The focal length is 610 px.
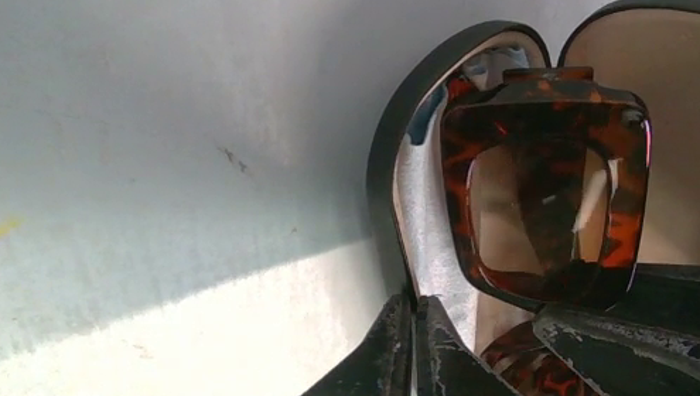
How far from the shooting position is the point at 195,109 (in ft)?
0.404

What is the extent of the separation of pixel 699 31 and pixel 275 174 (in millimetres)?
97

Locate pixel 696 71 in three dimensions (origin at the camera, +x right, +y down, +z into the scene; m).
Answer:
(0.075, -0.028, 0.126)

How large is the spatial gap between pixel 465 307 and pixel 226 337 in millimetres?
64

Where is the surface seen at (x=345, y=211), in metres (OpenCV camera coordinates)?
(-0.001, 0.004, 0.156)

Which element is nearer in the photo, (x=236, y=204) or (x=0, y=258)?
(x=0, y=258)

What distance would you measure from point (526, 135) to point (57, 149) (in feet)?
0.289

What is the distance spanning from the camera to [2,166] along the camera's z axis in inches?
4.32

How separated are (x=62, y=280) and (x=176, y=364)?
3.7 cm

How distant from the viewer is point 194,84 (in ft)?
0.396

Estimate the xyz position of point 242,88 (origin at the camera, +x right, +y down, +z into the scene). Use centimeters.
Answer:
(-2.1, -2.2, 12.6)

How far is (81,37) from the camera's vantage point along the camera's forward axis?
4.23 inches

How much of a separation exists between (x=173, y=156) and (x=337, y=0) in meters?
0.046

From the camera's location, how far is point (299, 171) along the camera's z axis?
14.3 centimetres

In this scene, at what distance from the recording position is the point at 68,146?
0.114 meters

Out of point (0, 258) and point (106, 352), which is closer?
point (0, 258)

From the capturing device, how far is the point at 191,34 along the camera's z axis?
116 millimetres

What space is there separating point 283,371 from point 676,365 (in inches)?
4.00

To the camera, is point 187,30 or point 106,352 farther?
point 106,352

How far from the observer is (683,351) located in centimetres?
12.1

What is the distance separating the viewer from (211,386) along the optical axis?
158mm
